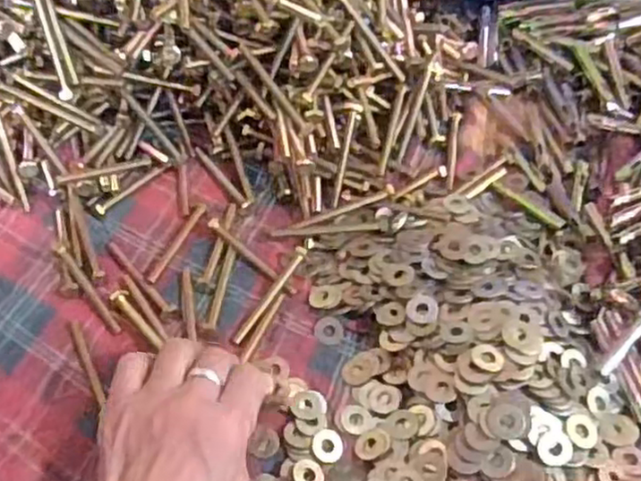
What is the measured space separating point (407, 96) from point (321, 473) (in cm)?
31.4

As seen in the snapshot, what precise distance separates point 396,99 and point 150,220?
219 millimetres

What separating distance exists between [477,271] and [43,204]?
33.1cm

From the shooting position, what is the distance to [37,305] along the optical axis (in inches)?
18.65

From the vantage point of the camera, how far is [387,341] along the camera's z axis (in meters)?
0.44

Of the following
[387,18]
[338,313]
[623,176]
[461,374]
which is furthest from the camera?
[387,18]

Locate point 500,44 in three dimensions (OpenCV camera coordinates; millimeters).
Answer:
(159, -174, 652)

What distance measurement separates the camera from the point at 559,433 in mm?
391

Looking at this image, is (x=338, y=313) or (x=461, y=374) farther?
(x=338, y=313)

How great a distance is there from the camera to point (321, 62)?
538 mm

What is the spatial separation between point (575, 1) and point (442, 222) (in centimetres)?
27.7

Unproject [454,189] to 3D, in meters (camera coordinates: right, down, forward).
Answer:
(0.103, -0.038, 0.556)

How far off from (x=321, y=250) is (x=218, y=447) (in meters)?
0.20

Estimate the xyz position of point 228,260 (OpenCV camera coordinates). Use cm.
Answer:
(-6.8, 1.5, 49.9)

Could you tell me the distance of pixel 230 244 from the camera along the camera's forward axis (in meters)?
0.51

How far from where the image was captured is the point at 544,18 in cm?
64.8

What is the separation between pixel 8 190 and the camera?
535 millimetres

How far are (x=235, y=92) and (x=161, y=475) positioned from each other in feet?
1.07

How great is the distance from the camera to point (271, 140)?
0.55 meters

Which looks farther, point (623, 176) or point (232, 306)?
point (623, 176)

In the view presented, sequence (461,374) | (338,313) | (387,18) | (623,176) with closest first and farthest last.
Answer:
(461,374) → (338,313) → (623,176) → (387,18)

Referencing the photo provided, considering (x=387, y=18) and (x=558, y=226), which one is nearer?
(x=558, y=226)

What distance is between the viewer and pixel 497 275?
455 mm
